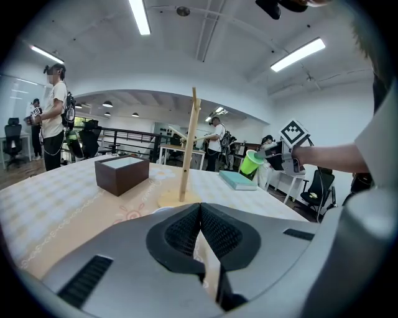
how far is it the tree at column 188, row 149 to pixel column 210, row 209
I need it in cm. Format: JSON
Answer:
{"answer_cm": 20.2}
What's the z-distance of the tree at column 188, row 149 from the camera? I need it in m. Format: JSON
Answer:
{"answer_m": 0.272}
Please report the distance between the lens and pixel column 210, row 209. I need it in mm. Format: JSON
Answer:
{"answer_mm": 90}
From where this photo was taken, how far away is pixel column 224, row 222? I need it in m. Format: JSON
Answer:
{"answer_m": 0.068}
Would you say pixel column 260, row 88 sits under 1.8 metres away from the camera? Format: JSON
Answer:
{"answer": false}
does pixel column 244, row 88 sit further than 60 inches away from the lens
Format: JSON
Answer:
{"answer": true}
